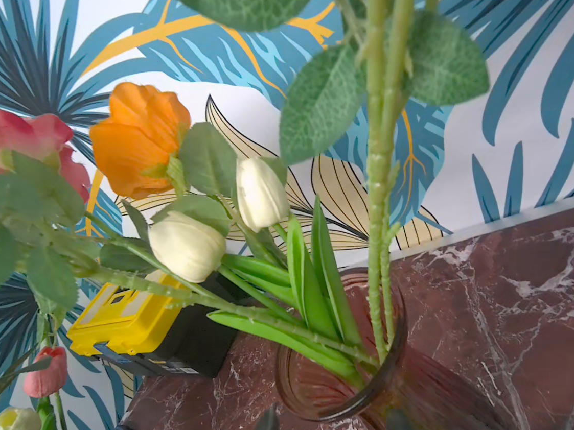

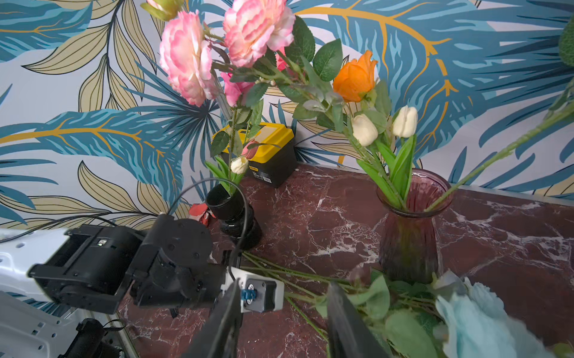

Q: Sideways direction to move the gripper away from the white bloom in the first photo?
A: Right
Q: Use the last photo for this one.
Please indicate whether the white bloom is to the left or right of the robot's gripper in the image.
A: Right
